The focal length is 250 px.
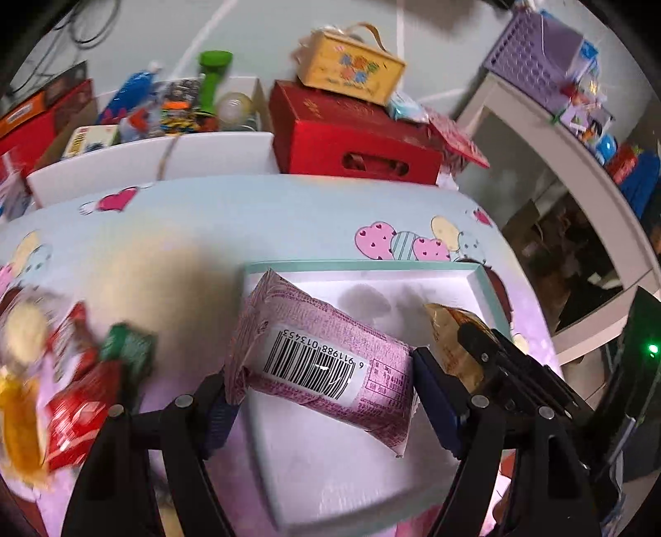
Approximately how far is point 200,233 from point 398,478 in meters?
0.297

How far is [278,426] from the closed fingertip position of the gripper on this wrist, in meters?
0.090

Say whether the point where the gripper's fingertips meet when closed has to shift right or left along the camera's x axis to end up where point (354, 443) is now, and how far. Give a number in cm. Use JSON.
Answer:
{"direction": "right", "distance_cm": 2.1}

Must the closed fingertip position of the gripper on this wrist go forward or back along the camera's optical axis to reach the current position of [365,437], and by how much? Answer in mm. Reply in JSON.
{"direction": "forward", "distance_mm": 50}

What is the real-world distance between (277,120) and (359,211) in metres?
0.271

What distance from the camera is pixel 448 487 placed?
0.165 meters

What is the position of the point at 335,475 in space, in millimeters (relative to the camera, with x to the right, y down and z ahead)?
(5, 150, 158)

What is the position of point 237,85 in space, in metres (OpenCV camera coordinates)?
(-0.206, -0.447, 0.413)

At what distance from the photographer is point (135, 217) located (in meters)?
0.210

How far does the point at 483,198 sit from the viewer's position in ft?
3.668

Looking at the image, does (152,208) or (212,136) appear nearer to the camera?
(152,208)

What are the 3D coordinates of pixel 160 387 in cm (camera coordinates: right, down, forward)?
(-12.9, 7.9, 15.2)

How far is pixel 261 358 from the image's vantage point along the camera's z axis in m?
0.082

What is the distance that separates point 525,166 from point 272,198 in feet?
4.541

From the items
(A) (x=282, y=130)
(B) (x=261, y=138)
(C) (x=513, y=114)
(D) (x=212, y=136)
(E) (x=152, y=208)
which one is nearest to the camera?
(E) (x=152, y=208)

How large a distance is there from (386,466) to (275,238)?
243 mm

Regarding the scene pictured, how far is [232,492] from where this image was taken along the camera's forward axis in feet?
0.424

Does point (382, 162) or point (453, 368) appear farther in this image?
point (382, 162)

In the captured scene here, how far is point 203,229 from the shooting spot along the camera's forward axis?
0.767ft

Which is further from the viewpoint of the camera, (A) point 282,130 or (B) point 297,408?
(A) point 282,130

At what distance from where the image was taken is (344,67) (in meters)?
0.375

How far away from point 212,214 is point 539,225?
173.3cm

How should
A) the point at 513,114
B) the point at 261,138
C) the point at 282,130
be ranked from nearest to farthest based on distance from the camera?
the point at 261,138, the point at 282,130, the point at 513,114

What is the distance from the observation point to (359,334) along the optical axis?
10.1 centimetres

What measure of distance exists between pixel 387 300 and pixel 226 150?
10.93 inches

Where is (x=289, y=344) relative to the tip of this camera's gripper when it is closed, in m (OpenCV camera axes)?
(-0.014, -0.014, -0.044)

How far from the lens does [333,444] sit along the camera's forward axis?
172 mm
